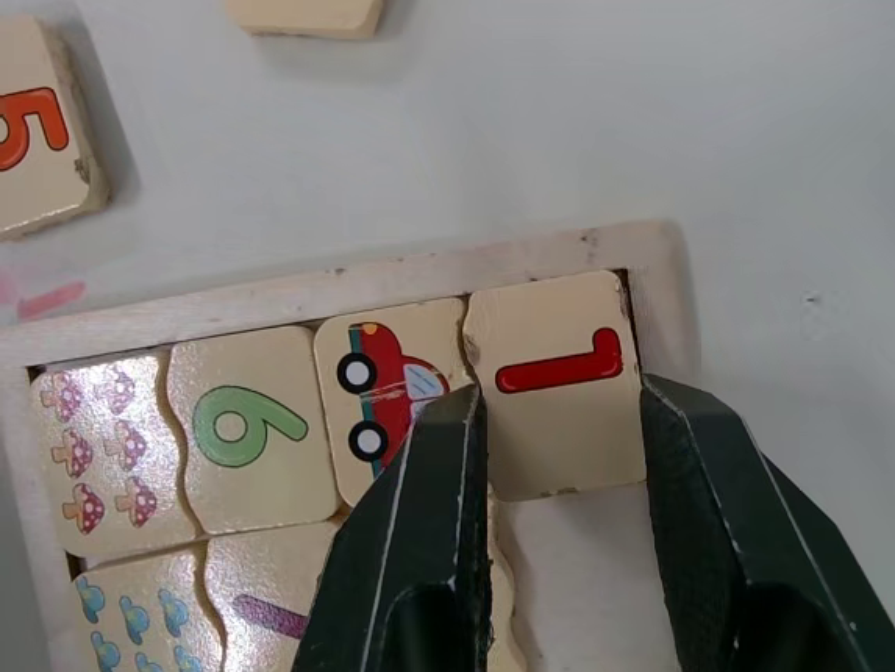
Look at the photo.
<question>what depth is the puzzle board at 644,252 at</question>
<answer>103mm</answer>
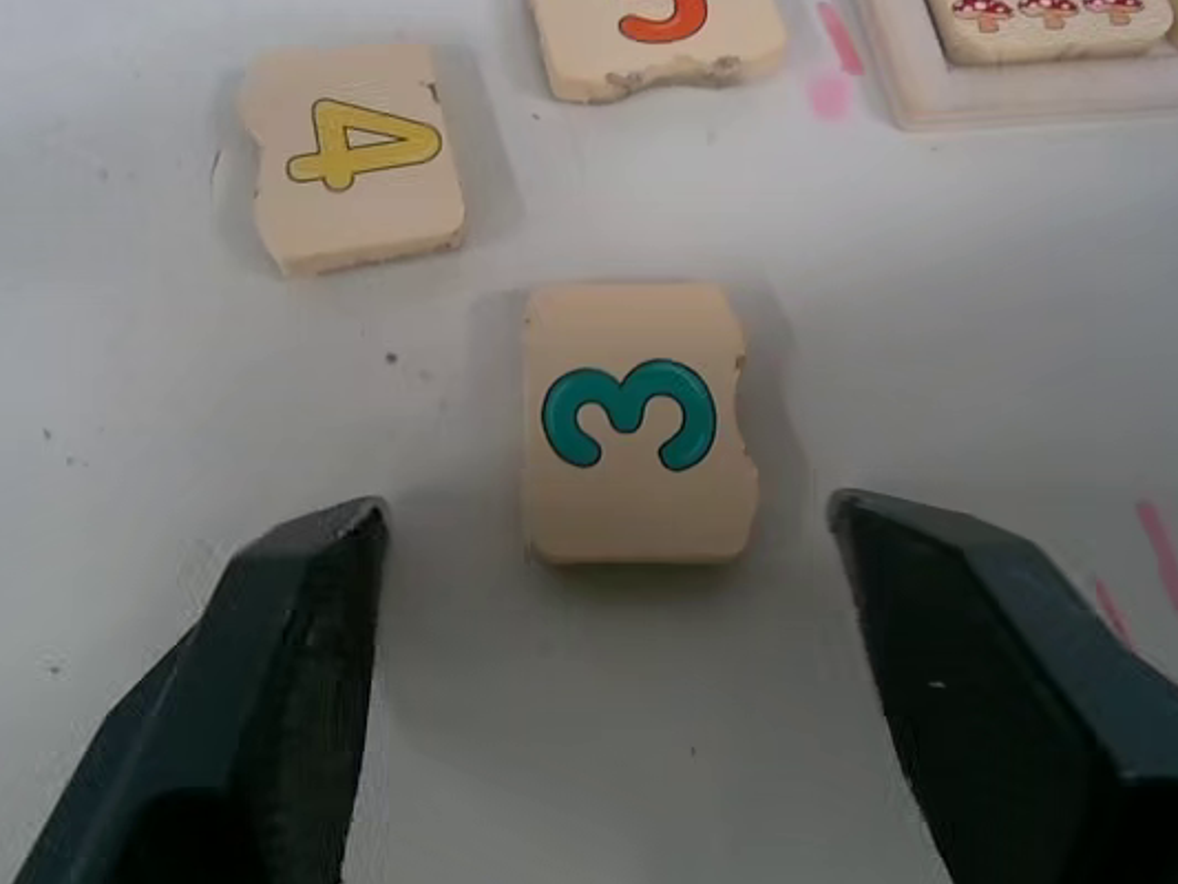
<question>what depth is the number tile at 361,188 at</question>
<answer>120mm</answer>
